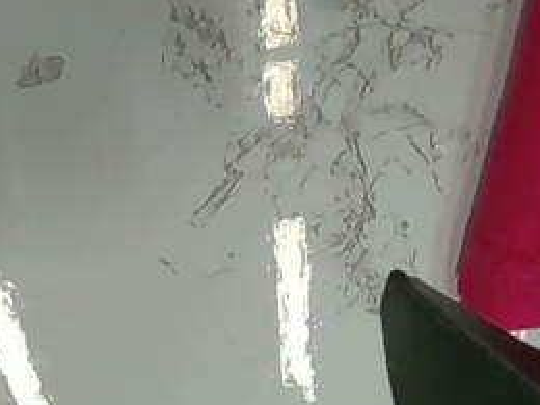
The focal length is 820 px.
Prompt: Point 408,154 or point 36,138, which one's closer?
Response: point 36,138

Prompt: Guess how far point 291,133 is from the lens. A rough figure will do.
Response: around 20 centimetres

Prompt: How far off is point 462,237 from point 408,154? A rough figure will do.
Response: around 4 centimetres

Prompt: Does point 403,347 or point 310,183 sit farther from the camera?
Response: point 310,183

